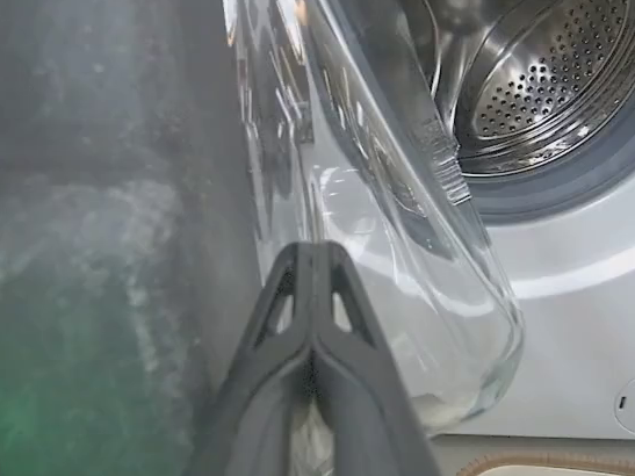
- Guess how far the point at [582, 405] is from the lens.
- 635 mm
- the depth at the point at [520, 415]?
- 657 mm
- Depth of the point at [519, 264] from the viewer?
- 573 mm
